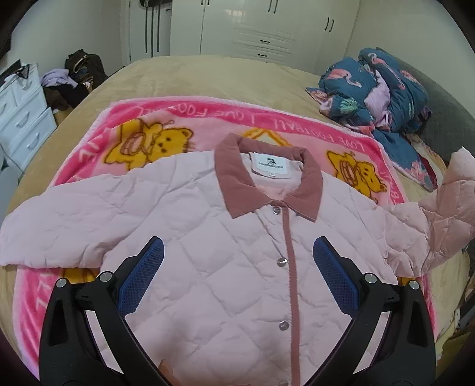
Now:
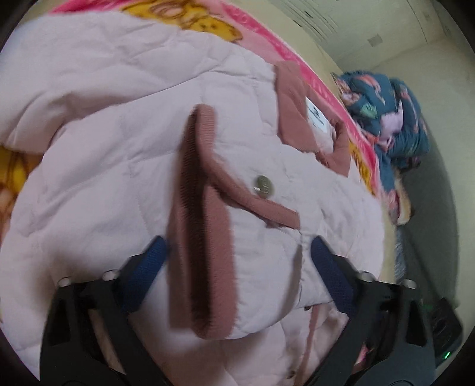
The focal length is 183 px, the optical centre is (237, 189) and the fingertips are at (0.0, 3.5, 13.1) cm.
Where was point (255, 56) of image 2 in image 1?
[195, 156]
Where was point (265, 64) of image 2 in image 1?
[204, 158]
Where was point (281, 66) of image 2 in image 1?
[217, 150]
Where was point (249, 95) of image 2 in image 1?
[195, 196]
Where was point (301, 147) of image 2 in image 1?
[251, 208]
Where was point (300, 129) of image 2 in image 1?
[244, 195]
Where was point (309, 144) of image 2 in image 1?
[258, 202]
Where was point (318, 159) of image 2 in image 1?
[276, 206]
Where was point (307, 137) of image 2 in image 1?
[254, 197]
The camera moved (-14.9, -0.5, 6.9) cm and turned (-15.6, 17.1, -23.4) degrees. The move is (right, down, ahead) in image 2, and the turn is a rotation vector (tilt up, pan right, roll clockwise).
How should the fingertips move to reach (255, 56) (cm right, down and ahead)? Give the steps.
In image 1: (195, 156)
Lens distortion: significant, but it mostly cancels in the depth
Corrected for the turn = (195, 156) rotated by (15.6, -17.1, 23.4) degrees = (157, 63)
Shift in x = 157 − 255 = -98 px
Pixels from centre = 157 − 237 = -80 px
Depth = (focal length × move right − pixels from centre × move ahead) / shift = (183 × (-14.9) − (-80) × 6.9) / (-98) = (-2726.7 − (-552)) / (-98) = -2174.7 / (-98) = 22.2 cm
Right of the camera ≈ 2.7 cm
Down from the camera ≈ -20.0 cm
Offset = (right, down, depth) − fingertips = (2.7, -20.0, 22.2) − (0.0, 3.5, 13.1) = (2.7, -23.5, 9.1) cm
Between the fingers? no
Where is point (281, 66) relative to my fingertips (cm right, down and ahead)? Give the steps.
In image 1: (217, 150)
Lens distortion: too large to triangulate
Depth by eye ≈ 22.9 cm
Right of the camera ≈ 6.8 cm
Down from the camera ≈ -18.9 cm
Offset = (right, down, depth) − fingertips = (6.8, -18.9, 22.9) − (0.0, 3.5, 13.1) = (6.8, -22.4, 9.8) cm
Between the fingers? no
